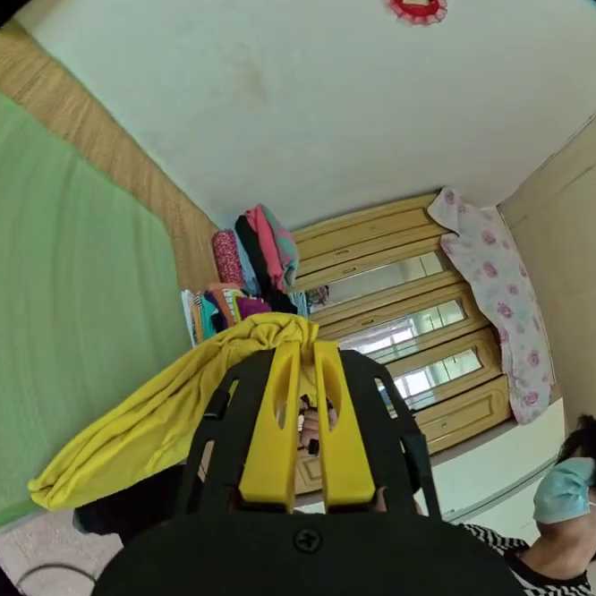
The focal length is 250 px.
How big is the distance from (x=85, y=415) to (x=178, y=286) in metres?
0.585

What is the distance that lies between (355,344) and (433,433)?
2.744 feet

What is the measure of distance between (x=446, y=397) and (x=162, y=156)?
2.068 meters

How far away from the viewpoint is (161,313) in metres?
0.658

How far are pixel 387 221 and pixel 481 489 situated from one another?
2204mm

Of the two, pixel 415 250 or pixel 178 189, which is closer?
pixel 178 189

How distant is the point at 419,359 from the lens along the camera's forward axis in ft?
5.052

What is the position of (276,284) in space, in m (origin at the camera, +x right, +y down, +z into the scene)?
(-0.111, -0.075, 1.342)

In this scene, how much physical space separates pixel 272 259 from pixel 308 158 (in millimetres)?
553

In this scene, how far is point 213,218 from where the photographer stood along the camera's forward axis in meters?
1.409

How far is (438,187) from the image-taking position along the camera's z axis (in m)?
1.732

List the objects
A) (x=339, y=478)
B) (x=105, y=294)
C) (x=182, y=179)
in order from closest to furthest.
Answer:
(x=339, y=478), (x=105, y=294), (x=182, y=179)

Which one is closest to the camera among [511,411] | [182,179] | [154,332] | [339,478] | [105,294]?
[339,478]

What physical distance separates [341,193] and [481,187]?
1388 mm

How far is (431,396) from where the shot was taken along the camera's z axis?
4.777 feet

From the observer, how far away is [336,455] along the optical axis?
64 millimetres

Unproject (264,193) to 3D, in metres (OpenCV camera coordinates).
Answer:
(-0.187, -0.588, 1.370)

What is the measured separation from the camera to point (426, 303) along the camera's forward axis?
5.299ft

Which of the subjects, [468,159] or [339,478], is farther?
[468,159]

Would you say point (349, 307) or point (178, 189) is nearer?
point (178, 189)

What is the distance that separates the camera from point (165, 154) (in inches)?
34.59

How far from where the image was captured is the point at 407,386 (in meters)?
1.519

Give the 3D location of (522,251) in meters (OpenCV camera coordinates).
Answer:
(2.372, -0.630, 2.064)
